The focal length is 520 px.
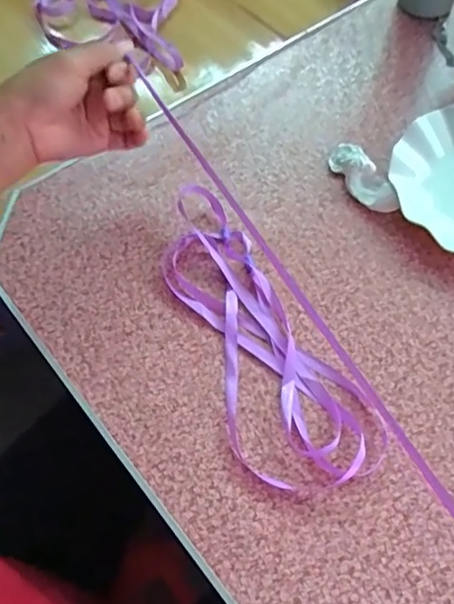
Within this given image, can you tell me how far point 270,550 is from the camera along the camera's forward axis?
34.5 cm

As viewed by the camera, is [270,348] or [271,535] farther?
[270,348]

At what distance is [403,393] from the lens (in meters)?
0.40

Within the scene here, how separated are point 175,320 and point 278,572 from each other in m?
0.22

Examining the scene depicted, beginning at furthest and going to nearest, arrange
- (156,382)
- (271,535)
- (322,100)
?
(322,100)
(156,382)
(271,535)

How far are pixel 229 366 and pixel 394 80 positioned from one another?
38.4 cm

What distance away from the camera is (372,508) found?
0.36 metres

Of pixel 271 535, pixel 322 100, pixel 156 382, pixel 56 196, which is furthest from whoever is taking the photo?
pixel 322 100

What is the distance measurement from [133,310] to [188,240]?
8.4cm

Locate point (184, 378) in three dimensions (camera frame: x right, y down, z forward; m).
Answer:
(-0.033, 0.064, 0.417)

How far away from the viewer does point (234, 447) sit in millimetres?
386

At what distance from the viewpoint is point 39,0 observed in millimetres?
713

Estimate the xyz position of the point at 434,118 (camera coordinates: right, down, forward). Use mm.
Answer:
(207, -178, 517)

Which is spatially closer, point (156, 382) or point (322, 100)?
point (156, 382)

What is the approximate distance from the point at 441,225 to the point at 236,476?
11.33 inches

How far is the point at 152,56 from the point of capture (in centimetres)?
65.4

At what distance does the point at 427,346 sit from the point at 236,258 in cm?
18.2

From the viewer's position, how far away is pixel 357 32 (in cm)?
63.1

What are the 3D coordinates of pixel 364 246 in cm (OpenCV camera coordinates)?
(12.8, -4.8, 47.6)

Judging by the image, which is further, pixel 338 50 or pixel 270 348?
pixel 338 50

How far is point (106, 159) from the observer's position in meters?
0.54

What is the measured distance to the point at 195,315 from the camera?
0.45 metres

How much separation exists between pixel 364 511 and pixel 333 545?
0.03 metres
